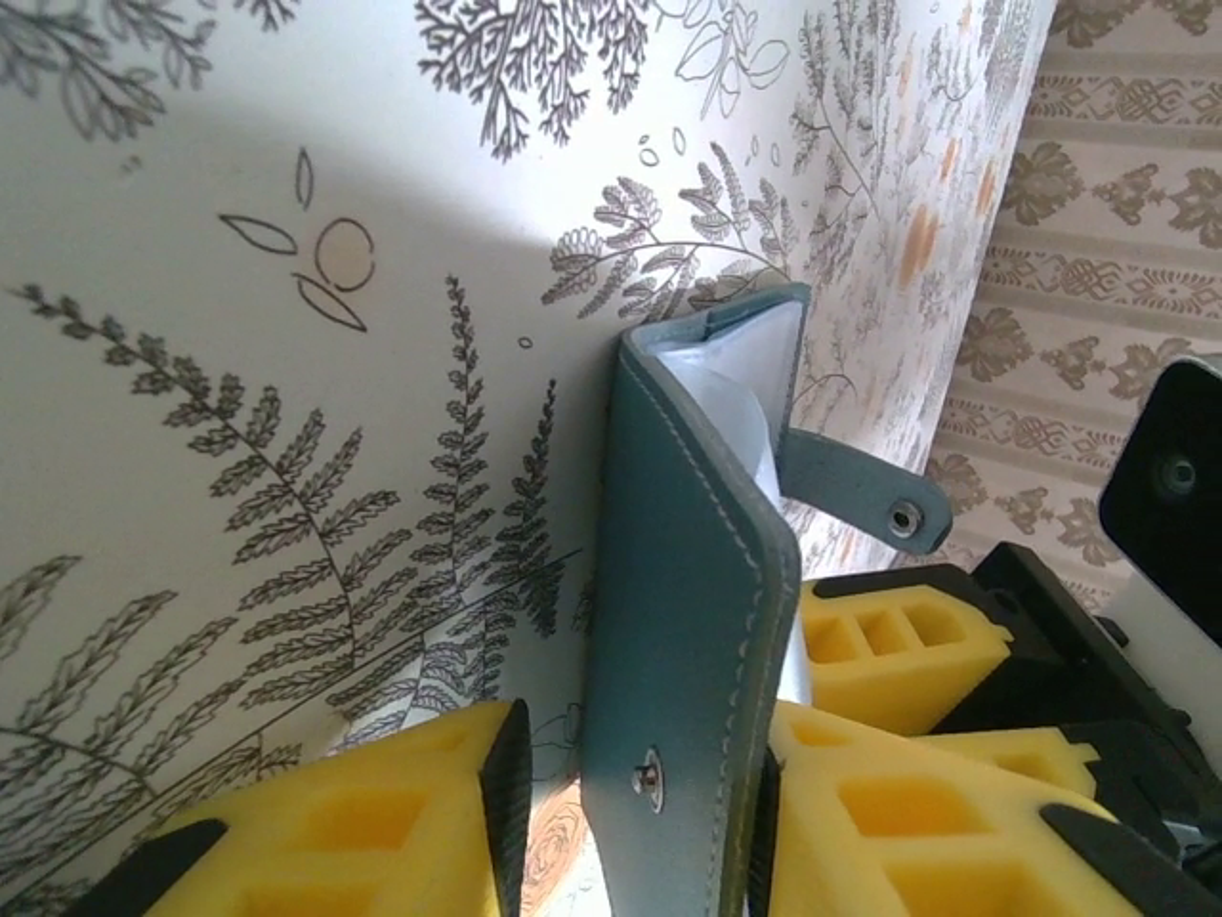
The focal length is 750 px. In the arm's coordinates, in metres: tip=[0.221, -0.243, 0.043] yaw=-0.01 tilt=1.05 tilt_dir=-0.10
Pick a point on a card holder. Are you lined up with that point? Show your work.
Card holder: pixel (697, 633)
Spot straight below the gripper: (631, 732)
Offset right in the picture ≈ 0.005 m
Offset up in the picture ≈ 0.015 m
Picture right, in the arm's axes = (cos(yaw), sin(yaw)) = (cos(-0.01), sin(-0.01)) = (1.000, -0.010)
Picture up, in the arm's axes = (-sin(yaw), cos(yaw)) = (0.010, 1.000)
Move = offset right * picture right + offset up * picture up = 0.005 * (1.000, -0.010) + 0.015 * (0.010, 1.000) = (0.005, 0.015) m
New position = tip + move = (0.221, -0.243) + (0.005, 0.015) = (0.226, -0.228) m
Length of the move = sqrt(0.005^2 + 0.015^2) = 0.016 m
Lined up (within 0.02 m)? 0.016 < 0.02, so yes
